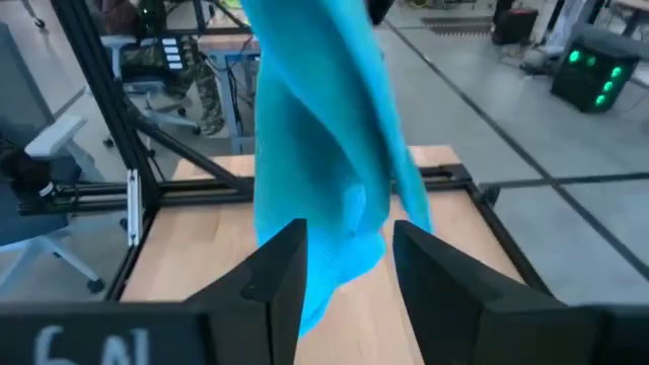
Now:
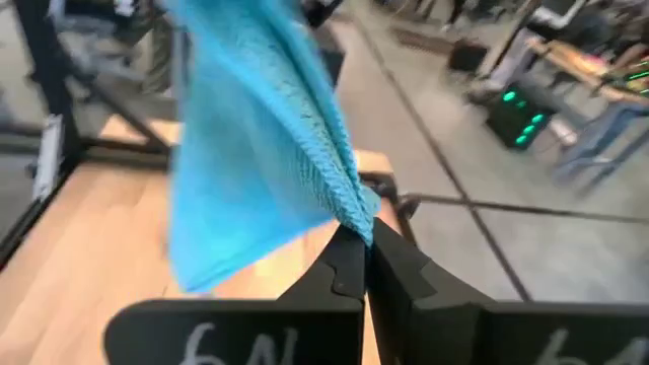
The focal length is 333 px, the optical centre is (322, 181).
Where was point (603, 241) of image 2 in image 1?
out of view
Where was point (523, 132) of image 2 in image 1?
[602, 91]
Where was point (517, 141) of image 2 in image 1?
[596, 103]
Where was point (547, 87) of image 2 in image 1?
[621, 35]
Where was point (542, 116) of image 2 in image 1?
[621, 67]
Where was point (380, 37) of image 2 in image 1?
[413, 31]
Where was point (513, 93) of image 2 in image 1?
[578, 52]
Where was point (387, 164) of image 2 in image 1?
[454, 156]
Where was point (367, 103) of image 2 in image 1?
[415, 100]
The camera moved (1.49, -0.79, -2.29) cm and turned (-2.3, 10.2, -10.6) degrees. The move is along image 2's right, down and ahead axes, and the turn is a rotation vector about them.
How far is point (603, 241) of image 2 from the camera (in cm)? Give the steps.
In image 1: out of view, so can't triangulate
Depth ≈ 241.8 cm
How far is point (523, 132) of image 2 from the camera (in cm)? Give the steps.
In image 1: (602, 91)
Lens distortion: small
Without the rotation = (602, 91) rotated by (2.3, -10.2, 10.6) degrees = (526, 131)
Shift in x = 526 − 523 = 3 px, too small to triangulate
Depth ≈ 308.2 cm
